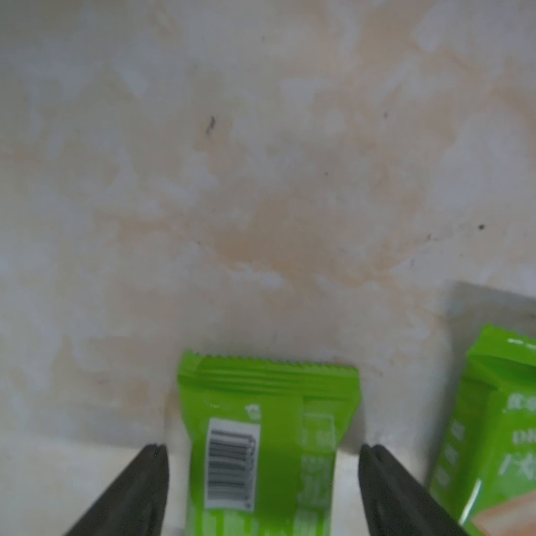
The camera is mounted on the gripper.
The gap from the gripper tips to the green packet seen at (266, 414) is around 1.9cm.
